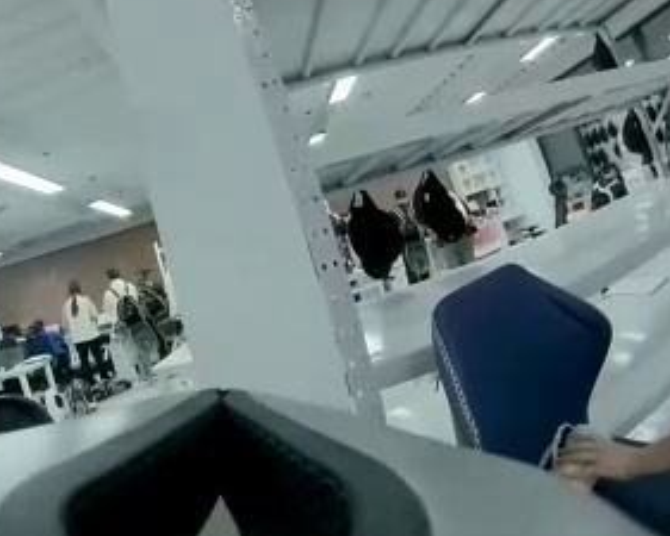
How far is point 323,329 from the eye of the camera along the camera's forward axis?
1.777 feet

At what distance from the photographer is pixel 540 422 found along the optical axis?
538 millimetres

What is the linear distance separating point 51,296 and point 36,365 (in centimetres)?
109.0

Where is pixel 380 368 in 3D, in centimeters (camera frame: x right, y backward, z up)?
(8.4, -66.6, -18.0)

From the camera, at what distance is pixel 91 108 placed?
2230 mm

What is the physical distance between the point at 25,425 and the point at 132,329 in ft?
13.48

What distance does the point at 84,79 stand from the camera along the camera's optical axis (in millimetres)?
1867

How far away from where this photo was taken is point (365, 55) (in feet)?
3.95

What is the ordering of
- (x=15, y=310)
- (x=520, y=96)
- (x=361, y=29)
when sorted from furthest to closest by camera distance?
(x=15, y=310), (x=361, y=29), (x=520, y=96)

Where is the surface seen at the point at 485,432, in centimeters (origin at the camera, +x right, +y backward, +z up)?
(20.2, -46.8, -21.4)

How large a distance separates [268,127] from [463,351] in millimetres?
443

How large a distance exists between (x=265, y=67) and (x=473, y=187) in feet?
15.04

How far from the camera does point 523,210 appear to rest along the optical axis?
4.76 m

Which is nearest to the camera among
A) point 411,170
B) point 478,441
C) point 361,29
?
point 478,441

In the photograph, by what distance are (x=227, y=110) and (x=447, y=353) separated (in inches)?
19.22

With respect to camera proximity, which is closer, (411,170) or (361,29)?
(361,29)

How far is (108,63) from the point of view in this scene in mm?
1834

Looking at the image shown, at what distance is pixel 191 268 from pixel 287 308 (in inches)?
6.02

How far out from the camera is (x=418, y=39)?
47.09 inches

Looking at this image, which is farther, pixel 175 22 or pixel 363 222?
pixel 363 222

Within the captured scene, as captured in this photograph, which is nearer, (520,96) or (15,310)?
(520,96)

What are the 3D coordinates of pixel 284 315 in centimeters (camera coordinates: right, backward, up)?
(-7.1, -52.8, -7.1)

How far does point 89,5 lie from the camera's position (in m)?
1.15
